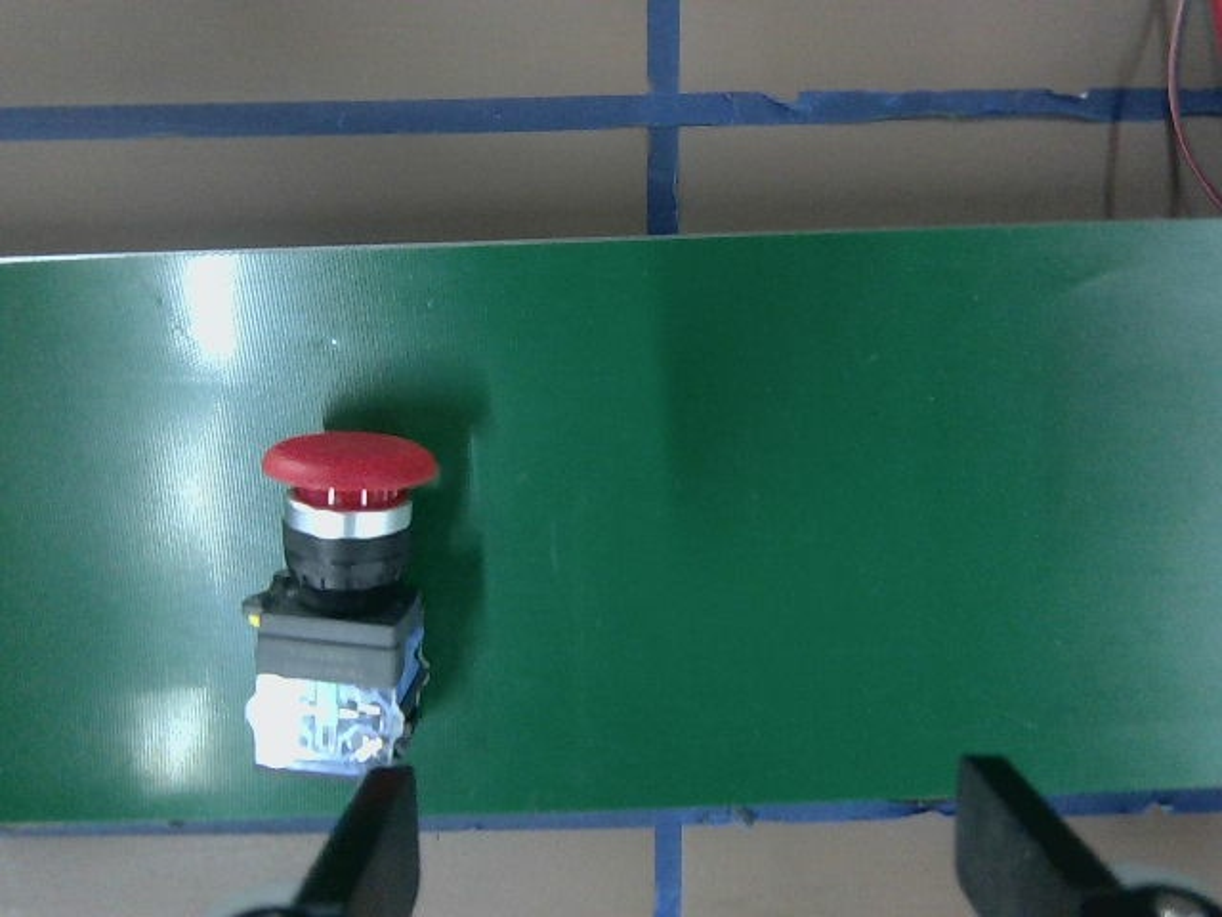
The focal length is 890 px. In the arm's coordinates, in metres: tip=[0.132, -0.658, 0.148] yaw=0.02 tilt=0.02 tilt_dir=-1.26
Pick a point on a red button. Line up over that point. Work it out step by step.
Red button: at (346, 595)
Going straight down, the gripper lands at: (659, 640)
Gap right in the image ≈ -0.076 m
Gap up in the image ≈ 0.021 m
Image right, in the arm's axes = (cos(yaw), sin(yaw)) = (cos(0.02), sin(0.02)) = (1.000, 0.020)
Image up, in the arm's axes = (-sin(yaw), cos(yaw)) = (-0.020, 1.000)
Move = gap right × image right + gap up × image up = -0.076 × (1.000, 0.020) + 0.021 × (-0.020, 1.000) = (-0.076, 0.019) m
Goal = tip + move = (0.132, -0.658) + (-0.076, 0.019) = (0.056, -0.639) m
Distance to move = √((-0.076)² + 0.019²) = 0.078 m
Already lined up (within 0.02 m)? 0.078 ≥ 0.02, so no
